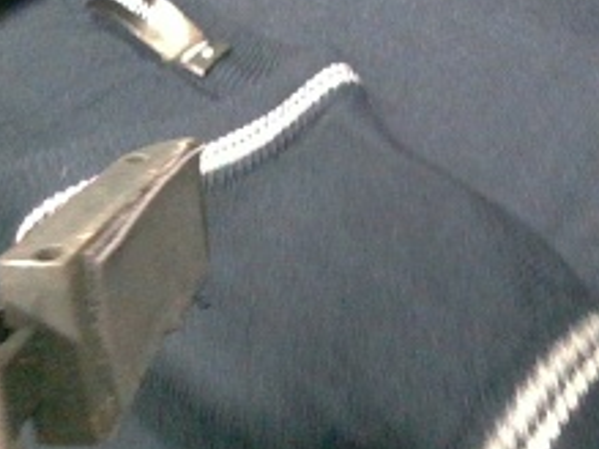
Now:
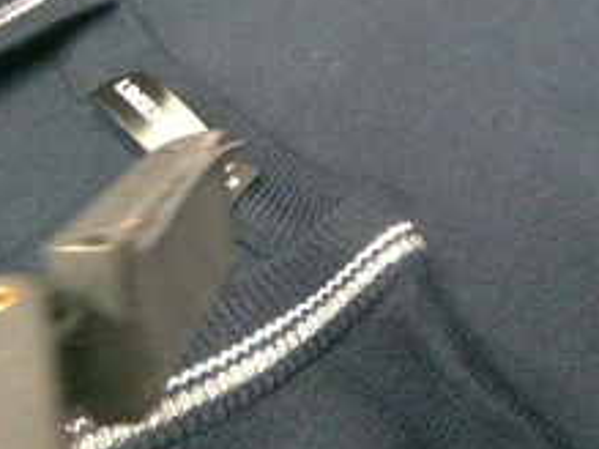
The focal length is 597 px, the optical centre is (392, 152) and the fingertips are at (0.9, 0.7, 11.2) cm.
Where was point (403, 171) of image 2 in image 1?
[347, 45]
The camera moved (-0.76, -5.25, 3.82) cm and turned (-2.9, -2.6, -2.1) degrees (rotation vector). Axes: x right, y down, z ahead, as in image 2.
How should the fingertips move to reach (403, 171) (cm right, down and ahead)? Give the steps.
In image 1: (347, 45)
Lens distortion: small
Without the rotation = (347, 45) rotated by (2.9, 2.6, 2.1) degrees = (378, 13)
Shift in y = 13 - 171 = -158 px
Pixels from centre = 13 - 152 = -139 px
Depth = (focal length · move down - pixels from centre · move ahead) / shift = (597 · (-5.25) - (-139) · 3.82) / (-158) = (-3134.25 - (-530.98)) / (-158) = -2603.27 / (-158) = 16.5 cm
Right of the camera = (x - centre x) · depth / focal length = (403 - 392) · 16.5 / 597 = 0.3 cm
Down from the camera = (y - centre y) · depth / focal length = (171 - 152) · 16.5 / 597 = 0.5 cm
Offset = (right, down, depth) - fingertips = (0.3, 0.5, 16.5) - (0.9, 0.7, 11.2) = (-0.6, -0.2, 5.3) cm
Would the fingertips close on that exact spot? no
